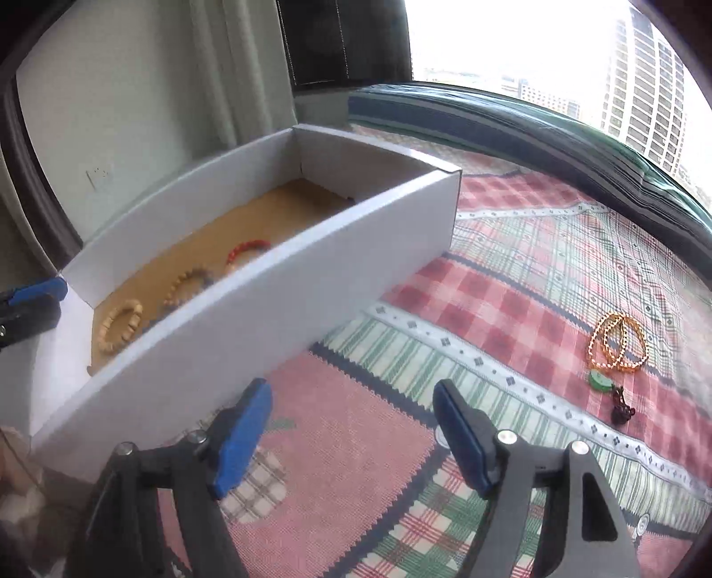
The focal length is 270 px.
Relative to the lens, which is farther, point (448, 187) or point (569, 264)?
point (569, 264)

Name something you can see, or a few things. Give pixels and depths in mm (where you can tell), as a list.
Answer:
- orange necklace [619,343]
- plaid quilt [512,276]: 256 mm

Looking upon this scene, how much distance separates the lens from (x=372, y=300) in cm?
25.2

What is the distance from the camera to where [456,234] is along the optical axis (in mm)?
307

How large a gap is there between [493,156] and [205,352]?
57.8 cm

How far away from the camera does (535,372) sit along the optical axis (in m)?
0.191

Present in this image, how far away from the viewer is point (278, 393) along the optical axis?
0.208 metres

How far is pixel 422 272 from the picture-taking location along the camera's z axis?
27.3 centimetres

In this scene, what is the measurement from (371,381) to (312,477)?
0.285 ft

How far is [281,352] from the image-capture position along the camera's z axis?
0.700ft

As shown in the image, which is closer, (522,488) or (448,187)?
(522,488)

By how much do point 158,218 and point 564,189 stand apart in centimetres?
67.3

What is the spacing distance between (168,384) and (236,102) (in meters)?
0.841

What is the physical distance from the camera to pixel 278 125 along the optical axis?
654mm

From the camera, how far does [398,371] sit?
0.209 metres

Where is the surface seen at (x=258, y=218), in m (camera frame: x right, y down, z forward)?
(-0.136, -0.130, 0.370)

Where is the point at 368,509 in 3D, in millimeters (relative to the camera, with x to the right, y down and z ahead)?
(12, 137, 148)

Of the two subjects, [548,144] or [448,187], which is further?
[548,144]
